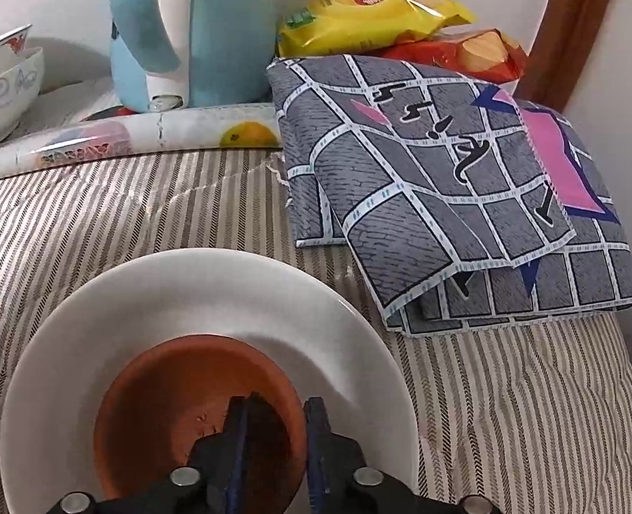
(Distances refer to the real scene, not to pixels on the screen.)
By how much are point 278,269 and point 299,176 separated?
0.09 meters

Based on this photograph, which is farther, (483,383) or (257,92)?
(257,92)

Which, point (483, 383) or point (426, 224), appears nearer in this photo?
point (426, 224)

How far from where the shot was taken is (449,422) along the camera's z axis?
14.8 centimetres

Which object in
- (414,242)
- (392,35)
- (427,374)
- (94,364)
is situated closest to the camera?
(94,364)

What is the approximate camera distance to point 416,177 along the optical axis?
16.8cm

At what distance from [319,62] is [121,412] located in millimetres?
214

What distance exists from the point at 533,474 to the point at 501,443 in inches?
1.16

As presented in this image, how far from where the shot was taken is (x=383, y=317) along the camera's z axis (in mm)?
138

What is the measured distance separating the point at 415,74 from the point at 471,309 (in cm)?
15.1

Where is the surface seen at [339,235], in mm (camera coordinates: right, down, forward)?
(13, -12, 191)

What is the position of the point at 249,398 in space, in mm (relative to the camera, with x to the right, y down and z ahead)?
(-22, 46, 109)

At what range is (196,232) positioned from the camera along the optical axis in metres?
0.20

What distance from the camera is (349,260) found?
19.9cm

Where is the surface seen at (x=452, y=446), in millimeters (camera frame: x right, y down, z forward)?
(66, 84, 141)

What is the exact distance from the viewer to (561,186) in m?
0.21

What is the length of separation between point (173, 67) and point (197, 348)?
0.20 m

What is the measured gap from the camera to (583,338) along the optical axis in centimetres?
19.6

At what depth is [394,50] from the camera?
0.905ft

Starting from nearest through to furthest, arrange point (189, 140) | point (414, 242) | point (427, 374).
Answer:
point (414, 242) → point (427, 374) → point (189, 140)

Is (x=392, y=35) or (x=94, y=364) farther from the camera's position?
(x=392, y=35)

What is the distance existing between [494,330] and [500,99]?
0.16 metres

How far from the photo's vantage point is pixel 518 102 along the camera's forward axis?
0.790 feet
